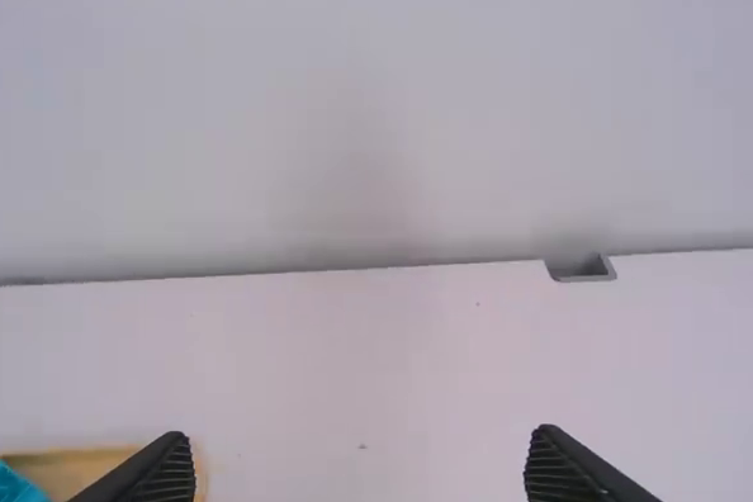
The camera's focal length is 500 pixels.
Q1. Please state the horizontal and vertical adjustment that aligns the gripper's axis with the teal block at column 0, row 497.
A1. 24.5 centimeters left; 21.1 centimeters down

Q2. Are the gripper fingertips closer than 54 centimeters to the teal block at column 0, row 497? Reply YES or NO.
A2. YES

